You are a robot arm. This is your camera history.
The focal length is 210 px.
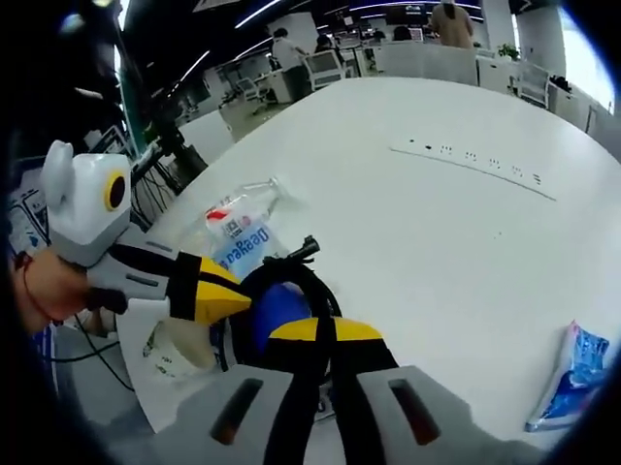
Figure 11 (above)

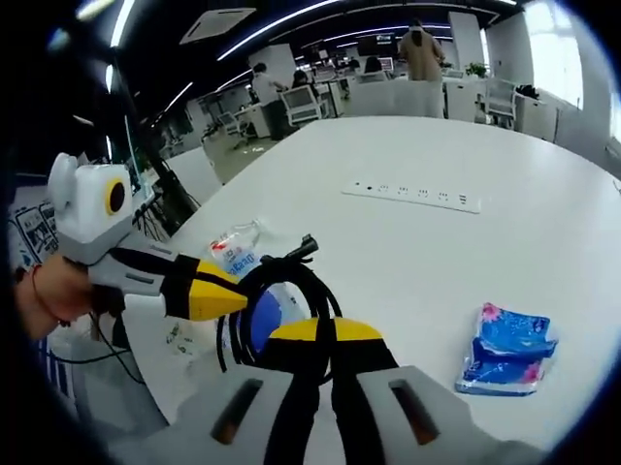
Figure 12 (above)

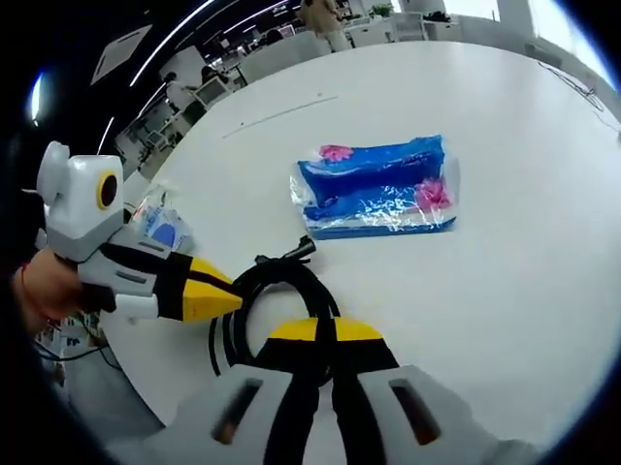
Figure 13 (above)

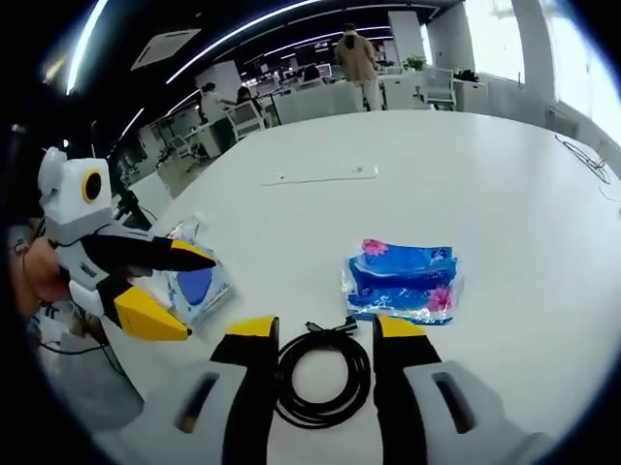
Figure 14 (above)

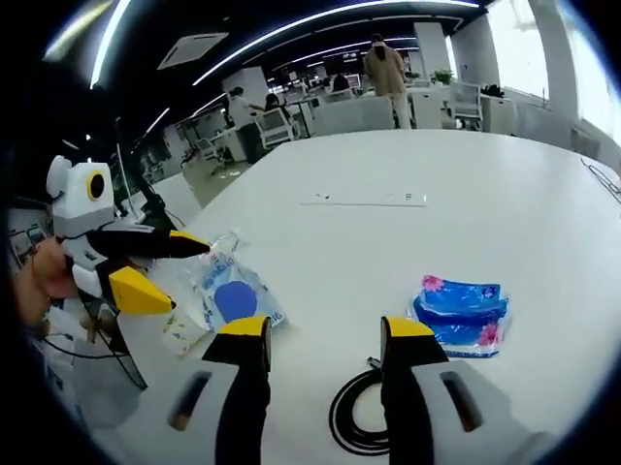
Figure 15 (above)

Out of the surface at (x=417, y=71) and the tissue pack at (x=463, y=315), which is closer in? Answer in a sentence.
The tissue pack at (x=463, y=315) is nearer the lens.
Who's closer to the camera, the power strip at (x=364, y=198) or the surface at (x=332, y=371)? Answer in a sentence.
The surface at (x=332, y=371) is closest.
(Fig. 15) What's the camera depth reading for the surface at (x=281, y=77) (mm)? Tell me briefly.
Close to 2809 mm.
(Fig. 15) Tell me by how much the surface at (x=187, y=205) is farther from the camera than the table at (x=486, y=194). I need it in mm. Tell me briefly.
1471 mm more distance.
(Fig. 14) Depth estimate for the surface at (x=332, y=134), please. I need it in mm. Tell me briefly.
680 mm or so.
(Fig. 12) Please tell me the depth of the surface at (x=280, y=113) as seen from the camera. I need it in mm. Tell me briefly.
3190 mm or so.
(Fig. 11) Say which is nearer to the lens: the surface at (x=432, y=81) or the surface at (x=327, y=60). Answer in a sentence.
The surface at (x=432, y=81) is in front.
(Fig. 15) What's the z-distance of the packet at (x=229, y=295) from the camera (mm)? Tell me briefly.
Looks like 326 mm.
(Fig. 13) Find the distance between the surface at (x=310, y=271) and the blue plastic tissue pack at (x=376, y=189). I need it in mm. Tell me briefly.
About 86 mm, straight-line.
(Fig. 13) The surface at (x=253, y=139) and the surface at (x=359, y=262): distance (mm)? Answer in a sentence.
It's about 306 mm.
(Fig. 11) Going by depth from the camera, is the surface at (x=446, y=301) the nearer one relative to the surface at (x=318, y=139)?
yep
